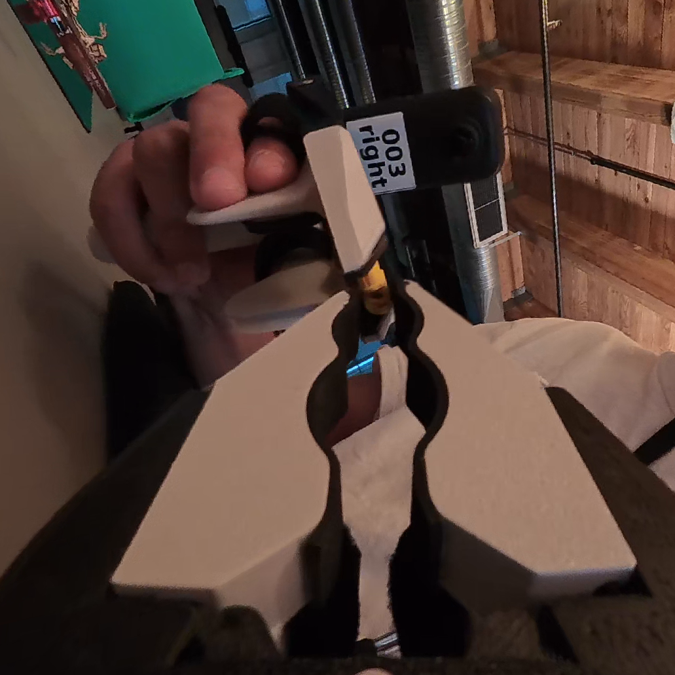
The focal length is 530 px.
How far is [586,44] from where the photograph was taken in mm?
3325

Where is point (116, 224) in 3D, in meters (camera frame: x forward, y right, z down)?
(0.231, -0.090, -0.047)

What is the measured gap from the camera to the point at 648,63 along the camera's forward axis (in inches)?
116.92

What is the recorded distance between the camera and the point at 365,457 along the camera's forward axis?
0.374 m

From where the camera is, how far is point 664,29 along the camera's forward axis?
2782mm

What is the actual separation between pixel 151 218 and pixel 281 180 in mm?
80

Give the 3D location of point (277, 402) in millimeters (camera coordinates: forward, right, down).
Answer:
(93, -10, 11)

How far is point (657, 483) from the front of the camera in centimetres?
7.3

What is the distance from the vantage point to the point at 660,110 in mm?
2594

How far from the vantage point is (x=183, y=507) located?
7.6cm

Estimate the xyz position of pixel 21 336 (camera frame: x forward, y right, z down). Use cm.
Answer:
(22.2, -12.2, -0.1)

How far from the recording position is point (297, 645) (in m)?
0.242

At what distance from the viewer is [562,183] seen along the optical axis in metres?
4.201
